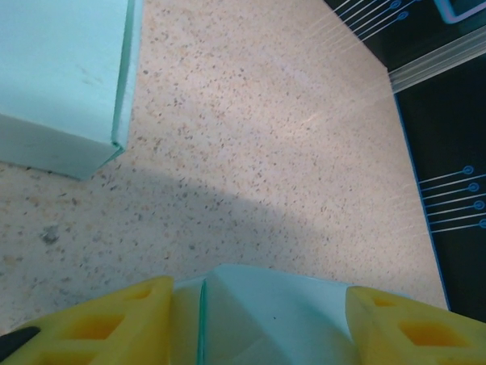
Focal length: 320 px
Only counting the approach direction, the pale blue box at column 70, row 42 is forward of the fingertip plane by 3 in.
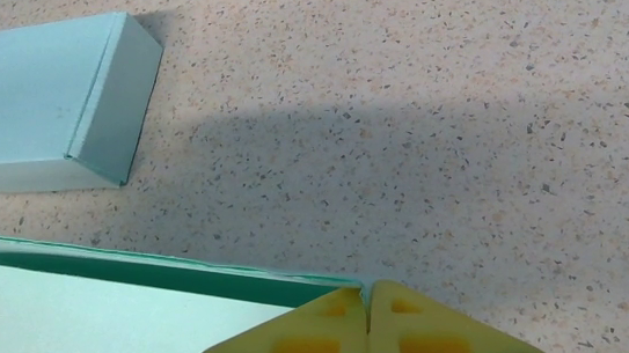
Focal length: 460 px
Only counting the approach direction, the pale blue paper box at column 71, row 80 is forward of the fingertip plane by 7 in.
